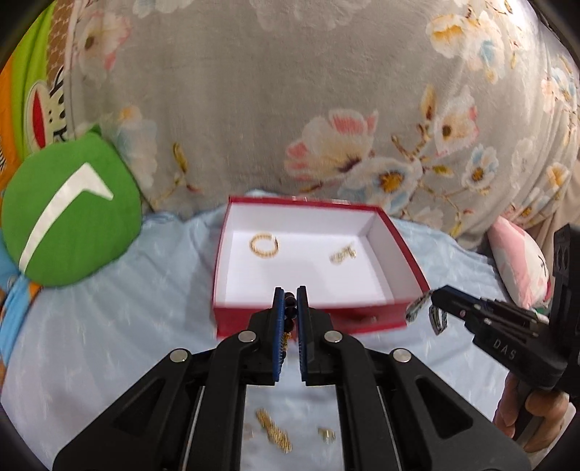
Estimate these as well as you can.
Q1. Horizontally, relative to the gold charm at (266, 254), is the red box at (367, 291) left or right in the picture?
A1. right

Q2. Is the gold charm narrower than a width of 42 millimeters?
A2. no

